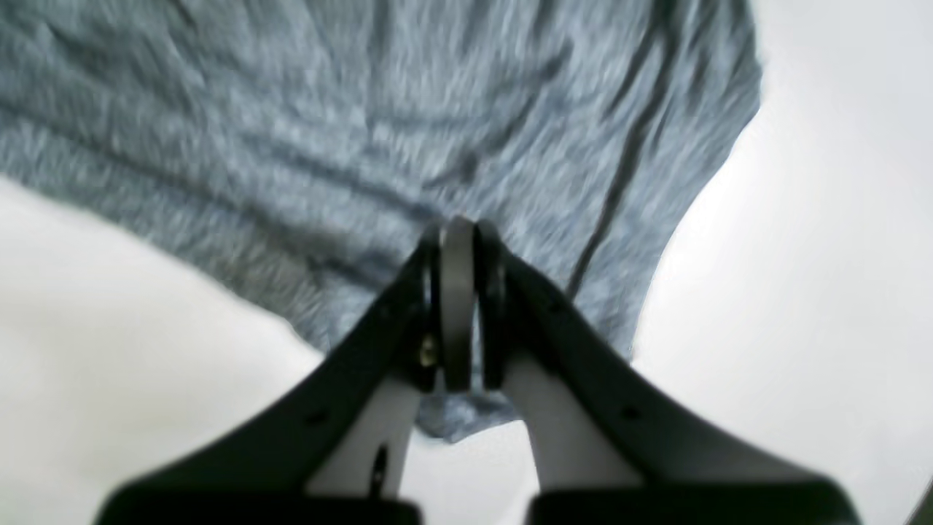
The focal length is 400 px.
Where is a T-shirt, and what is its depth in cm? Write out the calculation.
Pixel: (328, 131)
Edge pixels: (17, 179), (709, 179)
Apparent span = 709 - 17 = 692 px
True span: about 34.3 cm
Distance = focal length * true span / apparent span = 400 * 34.3 / 692 = 19.8 cm
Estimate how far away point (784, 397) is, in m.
0.262
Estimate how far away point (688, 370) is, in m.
0.248
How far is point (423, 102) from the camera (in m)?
0.199
